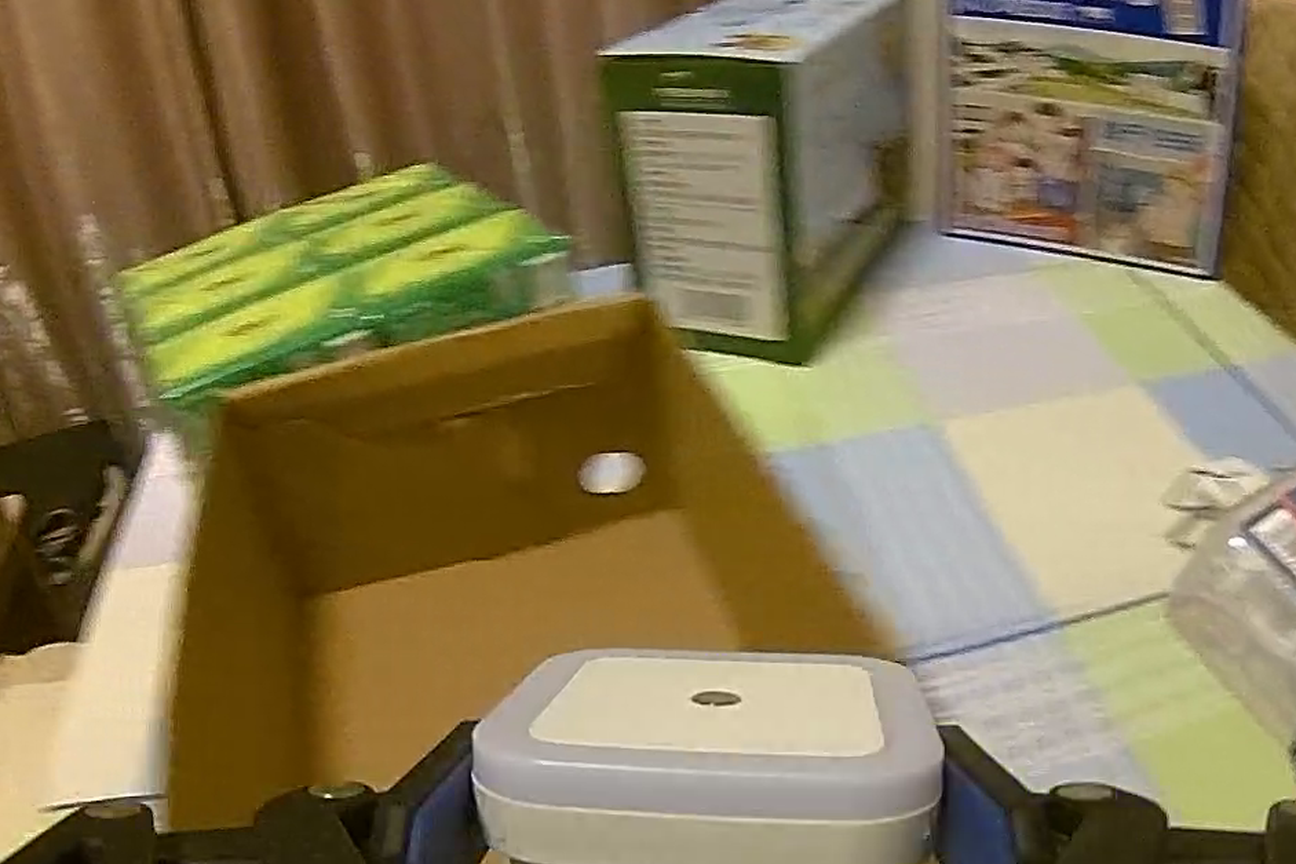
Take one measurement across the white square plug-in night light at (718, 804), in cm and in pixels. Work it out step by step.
Physical size ~ 5.6 cm
Opposite edges: (476, 797), (938, 812)
Size in pixels = sqrt((938 - 476)**2 + (812 - 797)**2) = 462 px
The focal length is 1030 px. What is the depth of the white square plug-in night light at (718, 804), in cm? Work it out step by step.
Distance from the camera = focal length * physical size / size in pixels = 1030 * 5.6 / 462 = 12.5 cm
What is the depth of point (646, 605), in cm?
49.0
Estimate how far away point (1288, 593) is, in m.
0.17
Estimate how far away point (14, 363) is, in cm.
145.9
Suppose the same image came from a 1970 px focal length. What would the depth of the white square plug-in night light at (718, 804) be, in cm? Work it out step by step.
Distance from the camera = focal length * physical size / size in pixels = 1970 * 5.6 / 462 = 23.9 cm
